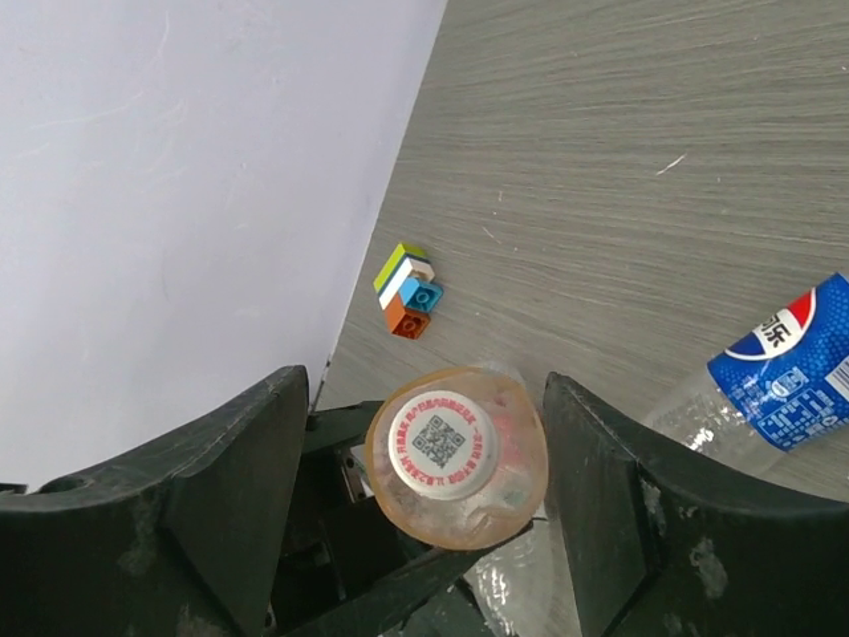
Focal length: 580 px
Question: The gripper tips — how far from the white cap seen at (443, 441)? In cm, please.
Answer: about 2.0 cm

